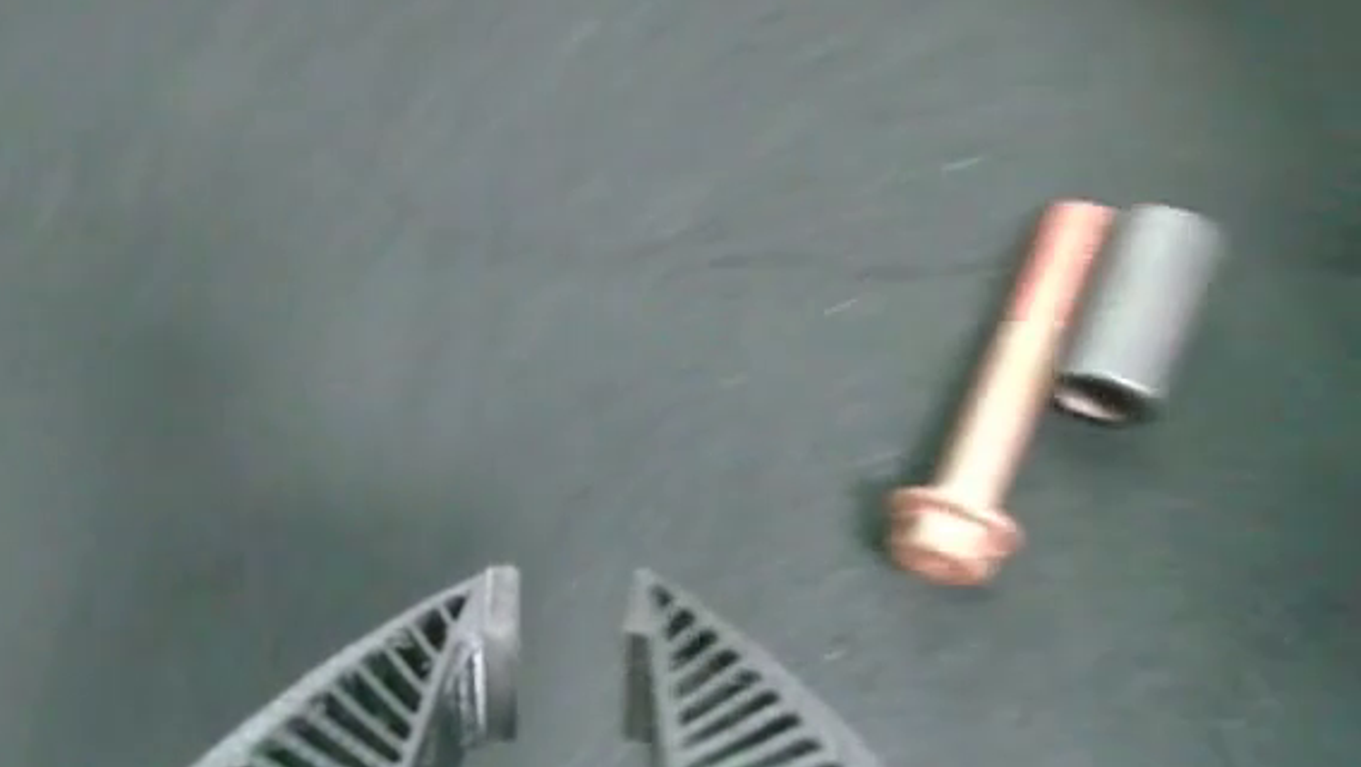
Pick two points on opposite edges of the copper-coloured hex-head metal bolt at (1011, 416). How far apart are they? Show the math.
Physical size ≈ 6.0 cm
Edge pixels: (925, 576), (1089, 273)
Apparent size = √((1089 - 925)² + (576 - 273)²) = 345 px
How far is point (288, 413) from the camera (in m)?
0.219
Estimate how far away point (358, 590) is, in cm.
20.2
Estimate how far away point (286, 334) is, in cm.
22.6
